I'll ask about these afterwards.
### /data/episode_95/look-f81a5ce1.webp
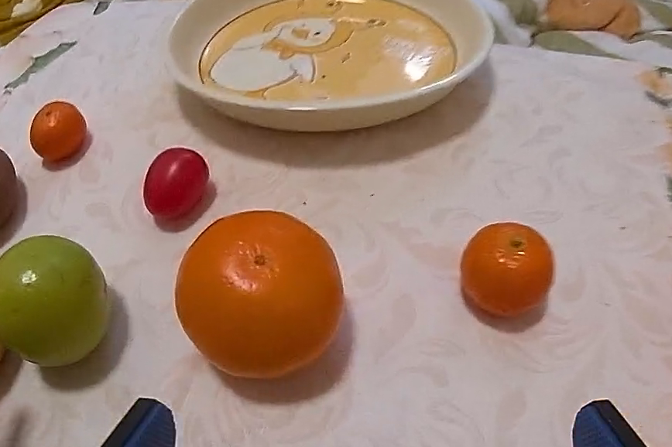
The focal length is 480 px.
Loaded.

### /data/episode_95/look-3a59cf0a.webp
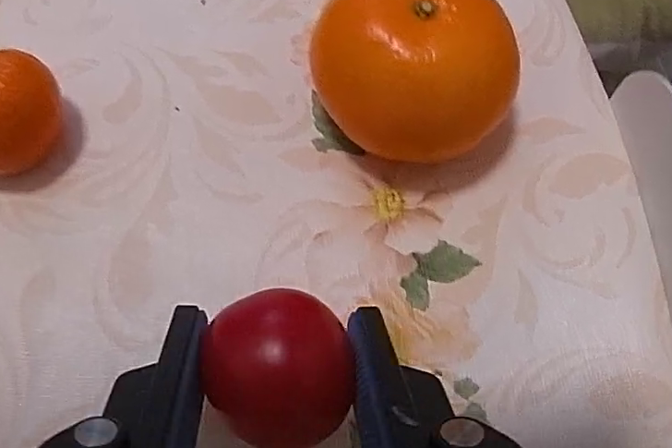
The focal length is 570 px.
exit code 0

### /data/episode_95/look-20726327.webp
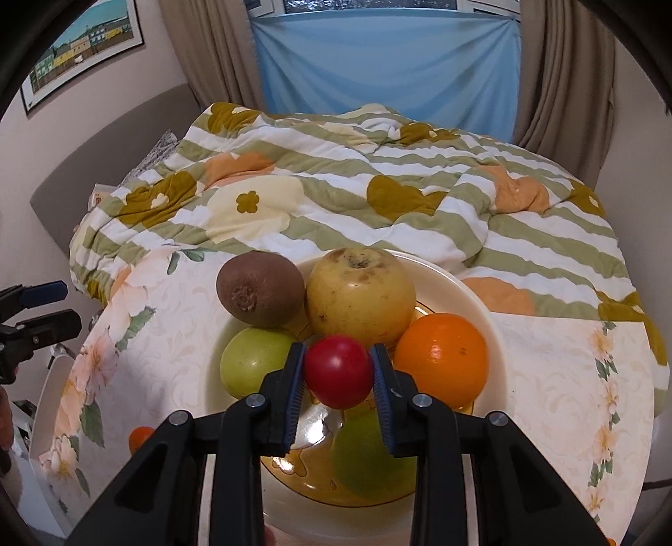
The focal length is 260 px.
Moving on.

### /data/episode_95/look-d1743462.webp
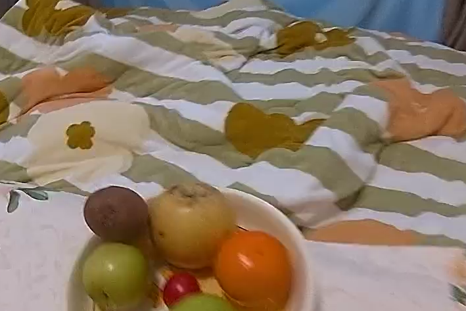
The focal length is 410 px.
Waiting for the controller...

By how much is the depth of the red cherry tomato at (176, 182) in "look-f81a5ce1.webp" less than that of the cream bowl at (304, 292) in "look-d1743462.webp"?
9.6 cm
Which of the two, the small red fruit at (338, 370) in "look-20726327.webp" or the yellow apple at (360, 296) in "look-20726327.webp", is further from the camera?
the yellow apple
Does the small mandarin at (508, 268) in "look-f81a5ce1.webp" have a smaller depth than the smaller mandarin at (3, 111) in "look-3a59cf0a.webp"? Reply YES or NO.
NO
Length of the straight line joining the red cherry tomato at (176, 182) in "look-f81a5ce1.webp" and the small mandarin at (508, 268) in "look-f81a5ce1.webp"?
about 14.5 cm
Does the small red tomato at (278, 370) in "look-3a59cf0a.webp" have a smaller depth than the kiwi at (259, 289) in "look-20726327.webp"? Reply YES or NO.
YES
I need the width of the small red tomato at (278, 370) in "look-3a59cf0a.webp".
about 2.9 cm
